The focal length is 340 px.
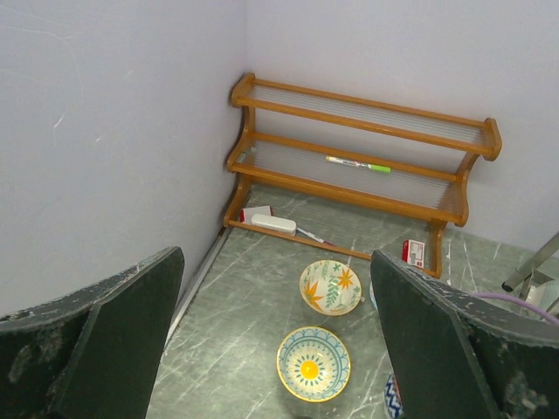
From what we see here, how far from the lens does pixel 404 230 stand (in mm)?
841

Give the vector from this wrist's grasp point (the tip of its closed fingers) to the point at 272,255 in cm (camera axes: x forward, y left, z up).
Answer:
(62.3, 1.6, -7.9)

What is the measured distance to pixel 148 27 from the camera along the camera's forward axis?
391 mm

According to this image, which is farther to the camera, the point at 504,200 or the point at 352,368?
the point at 504,200

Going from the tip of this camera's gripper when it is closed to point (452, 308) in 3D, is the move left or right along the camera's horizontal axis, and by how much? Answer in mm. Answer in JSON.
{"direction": "right", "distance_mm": 41}

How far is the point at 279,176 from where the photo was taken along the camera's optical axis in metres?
0.723

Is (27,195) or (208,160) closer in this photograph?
(27,195)

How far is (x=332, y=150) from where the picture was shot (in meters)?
0.784

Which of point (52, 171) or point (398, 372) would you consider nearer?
point (398, 372)

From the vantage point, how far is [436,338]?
8.5cm

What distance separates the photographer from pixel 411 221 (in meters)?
0.863

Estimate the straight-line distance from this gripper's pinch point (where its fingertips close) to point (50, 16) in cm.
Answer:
28.8

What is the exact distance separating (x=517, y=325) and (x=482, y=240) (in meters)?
0.891

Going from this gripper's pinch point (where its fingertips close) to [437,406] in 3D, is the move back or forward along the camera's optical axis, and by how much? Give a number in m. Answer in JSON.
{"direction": "back", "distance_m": 0.064}

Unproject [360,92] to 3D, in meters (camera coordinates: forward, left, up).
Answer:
(0.690, -0.166, 0.241)

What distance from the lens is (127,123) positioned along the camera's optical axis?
40.2 centimetres

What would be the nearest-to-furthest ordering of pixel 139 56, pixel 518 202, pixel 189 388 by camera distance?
1. pixel 139 56
2. pixel 189 388
3. pixel 518 202

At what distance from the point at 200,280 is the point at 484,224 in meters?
0.679

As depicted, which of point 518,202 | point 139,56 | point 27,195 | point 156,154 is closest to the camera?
point 27,195

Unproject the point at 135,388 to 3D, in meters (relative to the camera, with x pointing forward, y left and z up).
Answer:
(0.103, 0.044, -0.054)

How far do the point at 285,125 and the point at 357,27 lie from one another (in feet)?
0.849

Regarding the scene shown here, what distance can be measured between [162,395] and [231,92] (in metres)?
0.564

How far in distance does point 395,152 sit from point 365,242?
0.713 ft

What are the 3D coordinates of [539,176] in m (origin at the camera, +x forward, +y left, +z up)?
(0.694, -0.536, 0.072)

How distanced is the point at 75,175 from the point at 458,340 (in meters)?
0.372

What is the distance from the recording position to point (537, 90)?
1.925ft

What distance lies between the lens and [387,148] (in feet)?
2.479
